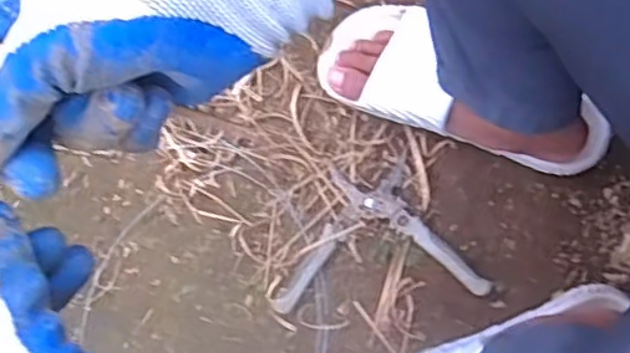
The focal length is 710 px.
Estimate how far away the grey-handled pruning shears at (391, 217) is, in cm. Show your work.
Opposite edges: (270, 305), (491, 283)
Real size across the view: about 22.4 cm
Apparent size = sqrt((491 - 270)^2 + (305 - 283)^2) = 222 px
Distance = focal length * real size / apparent size = 710 * 22.4 / 222 = 71.6 cm
